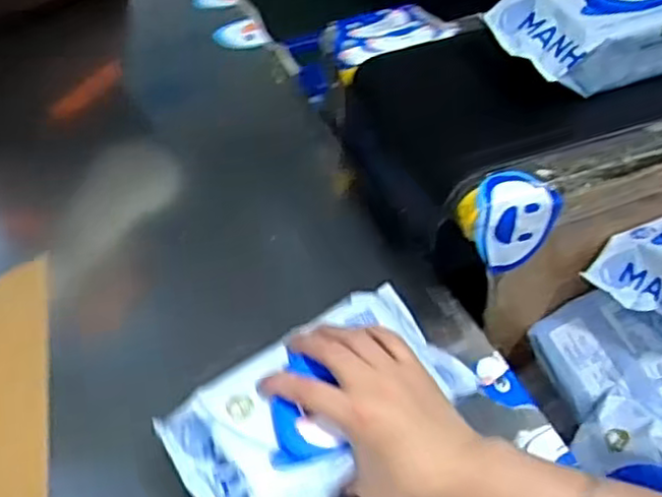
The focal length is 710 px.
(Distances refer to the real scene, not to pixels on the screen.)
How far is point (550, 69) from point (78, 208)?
2.504 ft

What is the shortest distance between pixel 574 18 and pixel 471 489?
1.484 feet

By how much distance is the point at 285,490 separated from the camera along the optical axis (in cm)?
45.3

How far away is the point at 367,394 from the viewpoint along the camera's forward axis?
0.46 m

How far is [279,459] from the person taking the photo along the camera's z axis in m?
0.46

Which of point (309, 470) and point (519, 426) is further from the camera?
point (519, 426)

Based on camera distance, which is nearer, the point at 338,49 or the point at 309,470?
the point at 309,470

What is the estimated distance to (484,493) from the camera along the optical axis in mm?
437

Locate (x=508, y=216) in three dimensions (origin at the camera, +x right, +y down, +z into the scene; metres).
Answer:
(0.148, -0.026, 0.599)

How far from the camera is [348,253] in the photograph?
0.81 m

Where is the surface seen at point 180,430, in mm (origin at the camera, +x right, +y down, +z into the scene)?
(-105, 127, 484)

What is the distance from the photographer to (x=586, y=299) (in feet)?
2.35

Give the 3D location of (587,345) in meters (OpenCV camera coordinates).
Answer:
(0.250, 0.095, 0.698)

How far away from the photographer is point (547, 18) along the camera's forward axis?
0.69m

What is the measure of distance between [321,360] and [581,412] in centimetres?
29.1

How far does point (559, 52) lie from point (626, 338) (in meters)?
0.28

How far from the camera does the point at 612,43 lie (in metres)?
0.67

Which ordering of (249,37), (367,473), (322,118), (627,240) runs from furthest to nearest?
(249,37) > (322,118) > (627,240) > (367,473)

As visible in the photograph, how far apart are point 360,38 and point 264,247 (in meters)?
0.29

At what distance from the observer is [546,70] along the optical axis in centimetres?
66.4

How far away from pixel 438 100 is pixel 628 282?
25.8cm

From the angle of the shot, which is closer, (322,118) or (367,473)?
(367,473)

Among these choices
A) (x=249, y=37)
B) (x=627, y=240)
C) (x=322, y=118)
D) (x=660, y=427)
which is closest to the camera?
(x=660, y=427)
